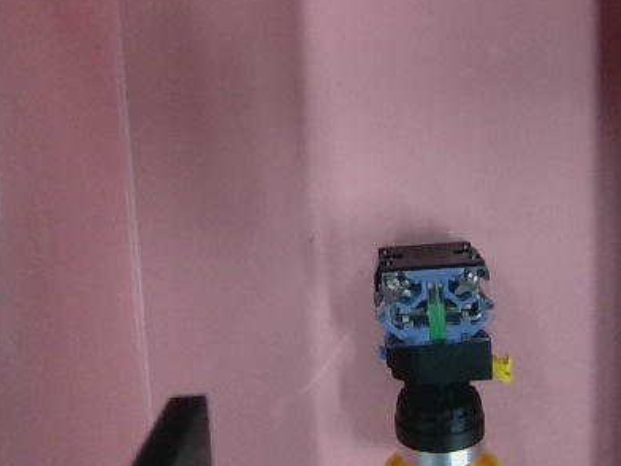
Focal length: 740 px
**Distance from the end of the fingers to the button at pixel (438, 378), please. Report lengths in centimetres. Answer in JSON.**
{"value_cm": 6.7}

